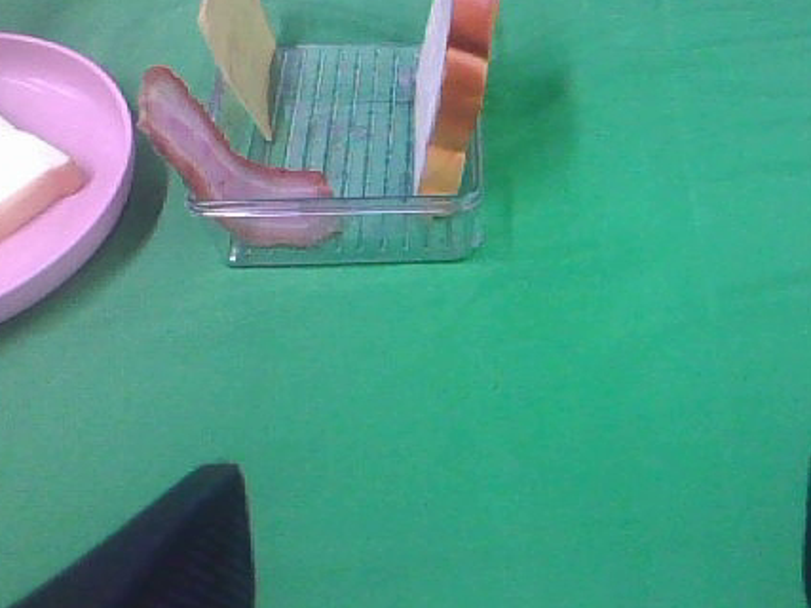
**Seen from the wrist camera, if the arm fetches the bacon strip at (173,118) and brings it back to the gripper's starting point, is the trip back a move to the left?**
no

**If a printed copy of the photo were rotated by 180 degrees twice, where would the bacon strip be, right or left?**
left

